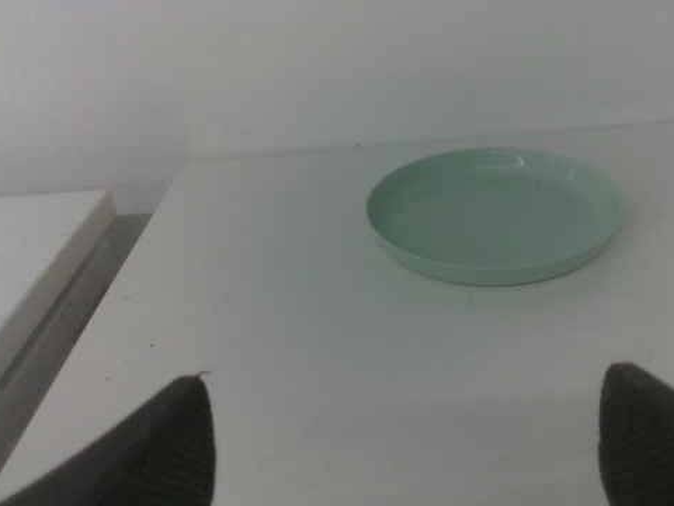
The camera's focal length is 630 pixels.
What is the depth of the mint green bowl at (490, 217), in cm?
44.9
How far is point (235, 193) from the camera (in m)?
0.56
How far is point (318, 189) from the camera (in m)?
0.55
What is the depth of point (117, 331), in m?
0.40
